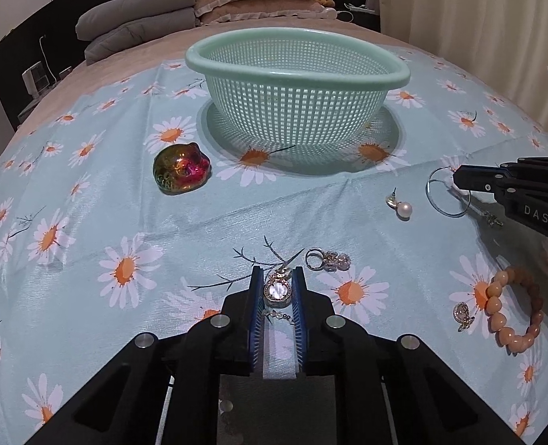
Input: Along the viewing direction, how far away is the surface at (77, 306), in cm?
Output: 11.8 centimeters
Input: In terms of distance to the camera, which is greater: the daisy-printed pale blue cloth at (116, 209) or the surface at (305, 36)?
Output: the surface at (305, 36)
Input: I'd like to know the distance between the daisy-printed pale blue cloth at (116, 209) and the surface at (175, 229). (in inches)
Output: 2.4 inches
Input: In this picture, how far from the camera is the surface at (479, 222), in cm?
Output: 15.4 centimeters
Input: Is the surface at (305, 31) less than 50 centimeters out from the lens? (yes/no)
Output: yes
